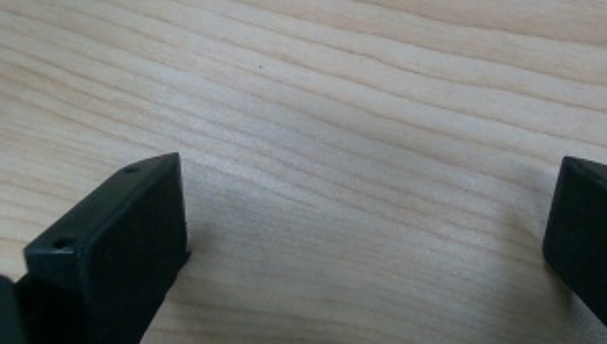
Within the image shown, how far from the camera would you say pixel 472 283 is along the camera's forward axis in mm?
97

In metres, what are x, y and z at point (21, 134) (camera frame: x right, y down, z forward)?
(-0.073, -0.010, 0.118)

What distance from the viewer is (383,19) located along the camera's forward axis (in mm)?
131

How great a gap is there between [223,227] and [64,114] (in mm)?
55

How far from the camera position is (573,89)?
0.386 feet

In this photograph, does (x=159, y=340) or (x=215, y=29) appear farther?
(x=215, y=29)

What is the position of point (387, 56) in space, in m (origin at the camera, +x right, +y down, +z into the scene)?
(0.024, -0.033, 0.125)

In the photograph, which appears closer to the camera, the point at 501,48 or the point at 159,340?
the point at 159,340

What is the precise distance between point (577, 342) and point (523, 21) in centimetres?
8.9

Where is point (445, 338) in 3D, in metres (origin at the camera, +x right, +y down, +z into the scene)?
(0.029, 0.034, 0.092)

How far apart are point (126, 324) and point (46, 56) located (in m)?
0.097

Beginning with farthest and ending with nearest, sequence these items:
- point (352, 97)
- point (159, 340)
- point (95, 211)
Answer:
point (352, 97)
point (159, 340)
point (95, 211)

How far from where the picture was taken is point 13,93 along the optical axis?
124 millimetres

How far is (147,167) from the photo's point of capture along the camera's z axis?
0.079m

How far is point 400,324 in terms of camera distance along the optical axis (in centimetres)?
9.4

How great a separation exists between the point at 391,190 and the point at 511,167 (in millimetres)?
31

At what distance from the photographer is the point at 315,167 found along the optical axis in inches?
4.36

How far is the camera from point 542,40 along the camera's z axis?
125 millimetres

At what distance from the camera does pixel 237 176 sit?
0.362 ft

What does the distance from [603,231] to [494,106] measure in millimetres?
51

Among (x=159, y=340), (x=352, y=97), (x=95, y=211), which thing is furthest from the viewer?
(x=352, y=97)

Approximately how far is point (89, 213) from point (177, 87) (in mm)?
66
